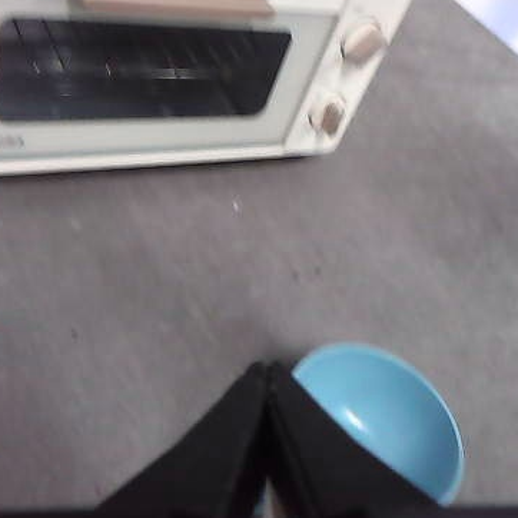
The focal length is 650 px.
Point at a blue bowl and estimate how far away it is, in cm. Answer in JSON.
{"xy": [391, 409], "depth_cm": 46.3}
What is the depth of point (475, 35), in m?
1.030
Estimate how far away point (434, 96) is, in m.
0.847
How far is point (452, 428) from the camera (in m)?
0.438
